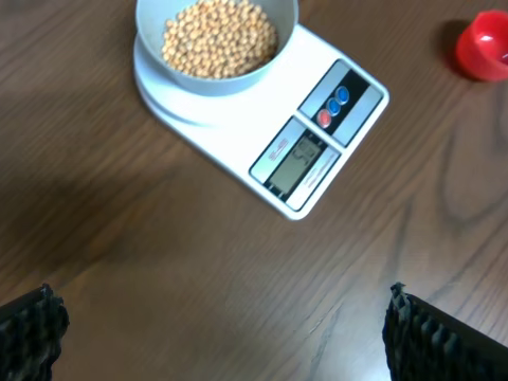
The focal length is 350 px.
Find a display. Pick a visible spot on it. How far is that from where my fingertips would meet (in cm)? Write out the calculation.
Where the fingertips would meet: pixel (223, 312), depth ≈ 9.5 cm
Display: pixel (300, 159), depth ≈ 29.7 cm
Forward = object depth - fingertip depth = 29.7 - 9.5 = 20.2 cm
Right of the fingertips ≈ 6.4 cm
Down from the fingertips ≈ -6.1 cm
Straight-line distance = sqrt(forward^2 + right^2 + down^2) = sqrt(20.2^2 + 6.4^2 + (-6.1)^2) = 22.1 cm
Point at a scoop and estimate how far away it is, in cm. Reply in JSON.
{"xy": [496, 48], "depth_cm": 33.6}
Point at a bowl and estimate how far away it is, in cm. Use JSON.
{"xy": [223, 88], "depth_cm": 26.0}
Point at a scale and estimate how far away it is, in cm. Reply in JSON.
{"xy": [280, 131], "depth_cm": 30.0}
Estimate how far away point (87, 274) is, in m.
0.29
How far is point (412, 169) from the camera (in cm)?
31.6
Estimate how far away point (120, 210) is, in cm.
30.4
